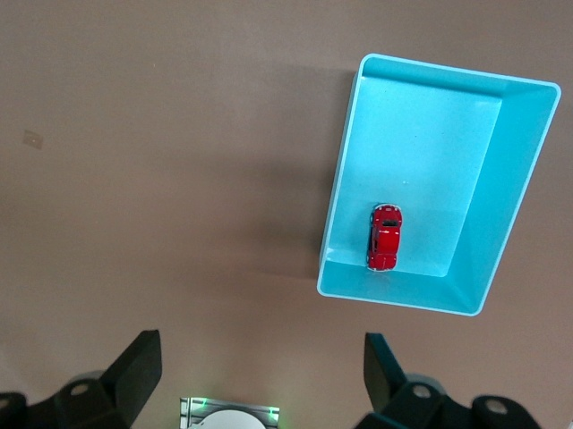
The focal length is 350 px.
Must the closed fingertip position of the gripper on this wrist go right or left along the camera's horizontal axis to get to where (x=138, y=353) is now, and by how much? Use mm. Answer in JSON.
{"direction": "left", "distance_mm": 45}

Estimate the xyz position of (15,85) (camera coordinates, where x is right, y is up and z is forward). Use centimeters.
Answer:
(-40.5, 19.4, 50.9)

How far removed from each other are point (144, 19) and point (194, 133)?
168 millimetres

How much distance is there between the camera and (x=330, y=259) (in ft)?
1.929

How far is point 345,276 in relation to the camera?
55.3 centimetres

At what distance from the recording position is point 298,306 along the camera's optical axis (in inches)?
24.09

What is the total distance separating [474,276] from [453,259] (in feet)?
0.202

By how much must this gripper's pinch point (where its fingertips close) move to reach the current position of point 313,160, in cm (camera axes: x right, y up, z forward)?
(4.9, 14.5, 37.1)

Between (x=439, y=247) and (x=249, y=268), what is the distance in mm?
320

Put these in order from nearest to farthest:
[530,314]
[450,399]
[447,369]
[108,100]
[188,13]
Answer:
[450,399] < [188,13] < [108,100] < [530,314] < [447,369]

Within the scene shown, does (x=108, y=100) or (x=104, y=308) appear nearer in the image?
(x=108, y=100)

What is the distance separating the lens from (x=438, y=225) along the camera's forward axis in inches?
22.12

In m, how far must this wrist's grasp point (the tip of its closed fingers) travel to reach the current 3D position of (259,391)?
0.582

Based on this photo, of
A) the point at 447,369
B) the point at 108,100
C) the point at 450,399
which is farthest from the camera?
the point at 447,369

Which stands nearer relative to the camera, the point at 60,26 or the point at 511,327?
the point at 60,26

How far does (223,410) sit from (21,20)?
727 mm

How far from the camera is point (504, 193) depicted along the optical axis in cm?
47.3

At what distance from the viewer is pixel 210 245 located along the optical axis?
58.0cm

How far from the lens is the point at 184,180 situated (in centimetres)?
54.8

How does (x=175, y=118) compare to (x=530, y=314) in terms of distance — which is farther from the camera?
(x=530, y=314)

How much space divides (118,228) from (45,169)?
144mm

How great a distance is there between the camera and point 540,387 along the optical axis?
654 mm

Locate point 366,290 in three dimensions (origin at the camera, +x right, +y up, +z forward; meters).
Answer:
(0.118, -0.113, 0.525)

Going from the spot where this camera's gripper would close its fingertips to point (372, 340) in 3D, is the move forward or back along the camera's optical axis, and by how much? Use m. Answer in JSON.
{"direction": "back", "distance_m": 0.025}

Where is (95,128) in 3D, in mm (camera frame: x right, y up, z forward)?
(-296, 134, 526)

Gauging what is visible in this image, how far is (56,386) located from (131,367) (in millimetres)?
745

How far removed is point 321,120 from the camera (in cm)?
51.6
